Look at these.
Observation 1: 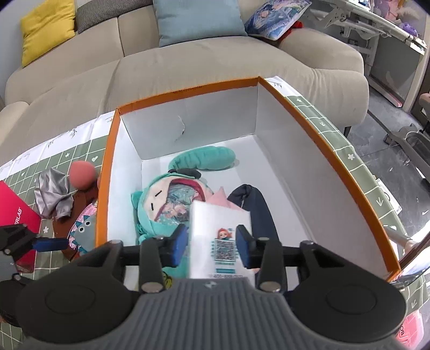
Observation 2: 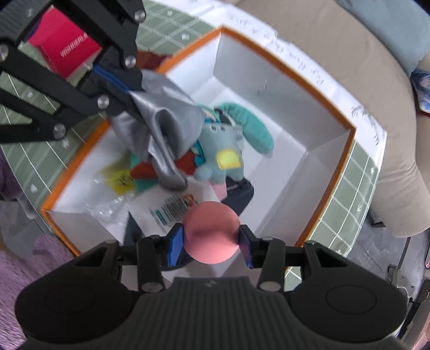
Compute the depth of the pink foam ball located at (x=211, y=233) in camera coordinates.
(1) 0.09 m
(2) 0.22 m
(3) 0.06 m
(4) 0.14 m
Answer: (4)
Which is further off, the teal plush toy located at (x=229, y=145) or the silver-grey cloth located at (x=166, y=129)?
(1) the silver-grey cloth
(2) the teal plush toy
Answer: (2)
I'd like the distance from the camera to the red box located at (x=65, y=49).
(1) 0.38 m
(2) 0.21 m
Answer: (2)
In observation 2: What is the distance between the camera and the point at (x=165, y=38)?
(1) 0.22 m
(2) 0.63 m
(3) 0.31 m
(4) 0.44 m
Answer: (3)
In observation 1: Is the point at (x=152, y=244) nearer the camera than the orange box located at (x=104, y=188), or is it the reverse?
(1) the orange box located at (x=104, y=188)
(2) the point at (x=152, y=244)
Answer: (2)
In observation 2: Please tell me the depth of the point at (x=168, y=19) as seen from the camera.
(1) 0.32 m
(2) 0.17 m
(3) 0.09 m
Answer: (1)
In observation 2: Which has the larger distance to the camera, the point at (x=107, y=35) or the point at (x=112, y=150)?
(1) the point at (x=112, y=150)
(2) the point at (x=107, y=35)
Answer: (1)
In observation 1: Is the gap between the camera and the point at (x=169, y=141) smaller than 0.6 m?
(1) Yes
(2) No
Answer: (1)
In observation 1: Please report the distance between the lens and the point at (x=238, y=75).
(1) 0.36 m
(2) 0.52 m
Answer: (2)
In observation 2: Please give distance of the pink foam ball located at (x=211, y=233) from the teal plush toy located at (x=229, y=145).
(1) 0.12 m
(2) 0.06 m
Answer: (1)
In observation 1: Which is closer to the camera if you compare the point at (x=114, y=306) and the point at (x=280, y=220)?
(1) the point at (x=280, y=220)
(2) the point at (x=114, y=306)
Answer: (2)
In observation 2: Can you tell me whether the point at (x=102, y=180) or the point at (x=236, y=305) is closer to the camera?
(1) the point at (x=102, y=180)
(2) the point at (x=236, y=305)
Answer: (2)
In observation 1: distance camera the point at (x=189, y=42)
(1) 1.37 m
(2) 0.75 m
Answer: (2)
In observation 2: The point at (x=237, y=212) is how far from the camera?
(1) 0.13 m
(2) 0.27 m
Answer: (2)
